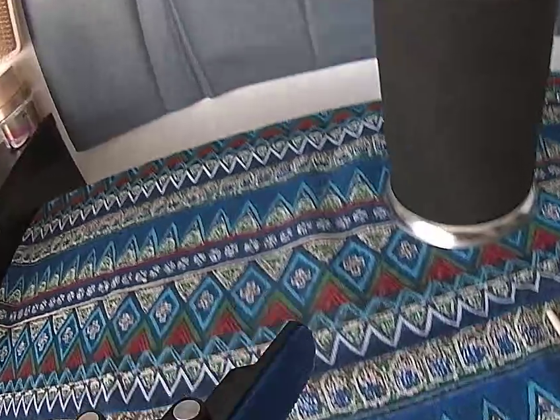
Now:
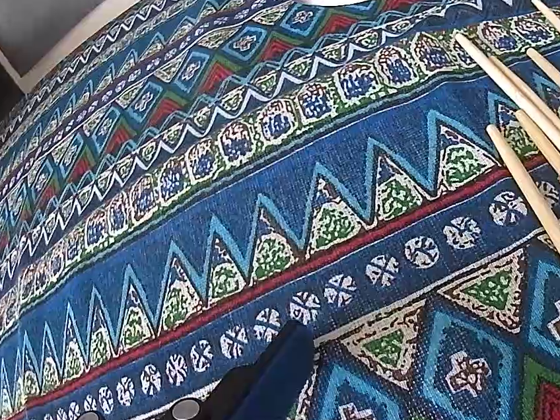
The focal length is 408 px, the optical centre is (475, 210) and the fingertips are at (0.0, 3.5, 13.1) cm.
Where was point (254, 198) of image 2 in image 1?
out of view
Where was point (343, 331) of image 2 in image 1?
out of view
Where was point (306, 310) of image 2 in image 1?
out of view
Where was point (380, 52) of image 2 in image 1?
[489, 324]
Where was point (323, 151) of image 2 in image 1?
[449, 407]
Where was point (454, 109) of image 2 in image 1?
[546, 382]
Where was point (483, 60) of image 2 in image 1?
out of view
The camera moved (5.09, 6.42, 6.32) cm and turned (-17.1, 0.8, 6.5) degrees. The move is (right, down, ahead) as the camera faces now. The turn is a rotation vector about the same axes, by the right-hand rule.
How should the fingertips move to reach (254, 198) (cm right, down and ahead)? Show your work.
Same point in image 1: out of view, so can't triangulate
Depth ≈ 14.1 cm
Right of the camera ≈ -8.5 cm
Down from the camera ≈ -0.5 cm
Offset = (right, down, depth) - fingertips = (-8.5, -0.5, 14.1) - (0.0, 3.5, 13.1) = (-8.5, -4.0, 1.0) cm
Between the fingers? no
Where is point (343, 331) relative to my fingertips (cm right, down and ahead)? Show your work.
Same point in image 1: out of view, so can't triangulate
Depth ≈ 11.7 cm
Right of the camera ≈ -4.1 cm
Down from the camera ≈ 3.7 cm
Offset = (right, down, depth) - fingertips = (-4.1, 3.7, 11.7) - (0.0, 3.5, 13.1) = (-4.1, 0.2, -1.4) cm
Between the fingers? maybe
